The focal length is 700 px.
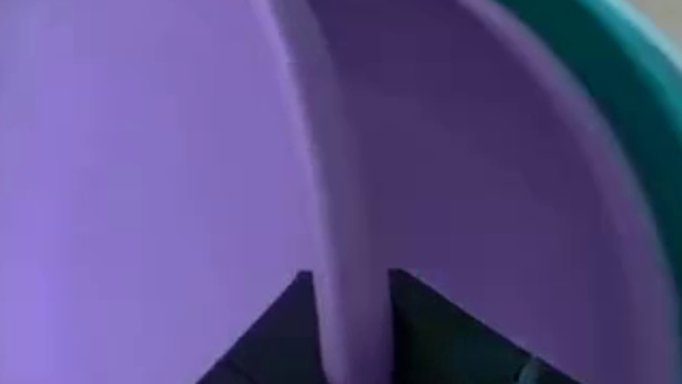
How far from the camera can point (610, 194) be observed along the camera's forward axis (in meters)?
0.15

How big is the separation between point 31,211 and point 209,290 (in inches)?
2.89

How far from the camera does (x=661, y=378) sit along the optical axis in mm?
153

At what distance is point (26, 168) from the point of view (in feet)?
0.60

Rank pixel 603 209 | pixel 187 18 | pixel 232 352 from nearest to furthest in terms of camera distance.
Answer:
pixel 232 352
pixel 187 18
pixel 603 209

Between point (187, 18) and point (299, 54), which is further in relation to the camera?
point (187, 18)

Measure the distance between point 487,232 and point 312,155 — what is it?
0.321ft

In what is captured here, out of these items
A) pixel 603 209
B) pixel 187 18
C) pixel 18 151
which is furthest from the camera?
pixel 18 151

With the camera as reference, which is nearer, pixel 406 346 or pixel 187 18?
pixel 406 346

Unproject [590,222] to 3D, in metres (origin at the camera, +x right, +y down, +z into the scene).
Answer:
(0.054, 0.006, 0.156)

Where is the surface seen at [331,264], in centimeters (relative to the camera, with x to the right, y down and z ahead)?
(-0.1, 0.8, 7.8)

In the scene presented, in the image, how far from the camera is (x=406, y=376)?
87 millimetres

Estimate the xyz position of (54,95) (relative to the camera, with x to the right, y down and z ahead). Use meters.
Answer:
(-0.073, -0.024, 0.170)

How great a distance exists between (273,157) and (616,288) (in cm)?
8.3

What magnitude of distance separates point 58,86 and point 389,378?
0.12 meters

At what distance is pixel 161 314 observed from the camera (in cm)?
15.4

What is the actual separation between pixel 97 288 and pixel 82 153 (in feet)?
0.11

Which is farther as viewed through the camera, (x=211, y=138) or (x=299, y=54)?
(x=211, y=138)

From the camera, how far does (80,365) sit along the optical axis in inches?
6.95

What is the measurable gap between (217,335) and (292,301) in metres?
0.05

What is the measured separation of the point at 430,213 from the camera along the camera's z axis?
17.5 centimetres

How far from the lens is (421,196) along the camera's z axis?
0.17 meters

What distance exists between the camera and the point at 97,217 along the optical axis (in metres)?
0.17
